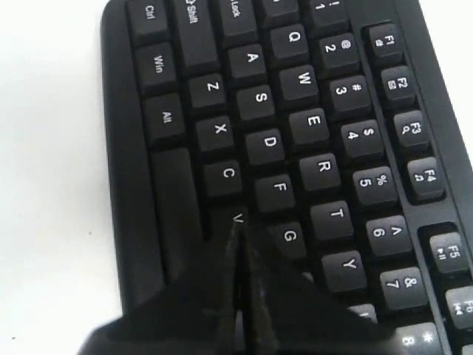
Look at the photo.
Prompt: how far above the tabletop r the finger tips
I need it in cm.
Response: 3.9 centimetres

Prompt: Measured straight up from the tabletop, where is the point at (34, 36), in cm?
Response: 0.0 centimetres

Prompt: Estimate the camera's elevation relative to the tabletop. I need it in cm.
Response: 16.3 centimetres

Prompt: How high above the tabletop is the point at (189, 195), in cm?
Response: 1.9 centimetres

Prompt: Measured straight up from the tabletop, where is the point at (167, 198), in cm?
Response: 1.8 centimetres

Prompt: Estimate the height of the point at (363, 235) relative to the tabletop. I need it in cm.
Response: 2.0 centimetres

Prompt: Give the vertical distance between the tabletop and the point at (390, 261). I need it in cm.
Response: 1.9 centimetres

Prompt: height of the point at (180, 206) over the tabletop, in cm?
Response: 1.8 centimetres

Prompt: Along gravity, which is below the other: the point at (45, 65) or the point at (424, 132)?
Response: The point at (45, 65)

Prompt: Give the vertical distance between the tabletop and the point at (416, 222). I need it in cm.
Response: 1.8 centimetres

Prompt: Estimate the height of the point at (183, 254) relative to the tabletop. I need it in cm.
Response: 1.8 centimetres

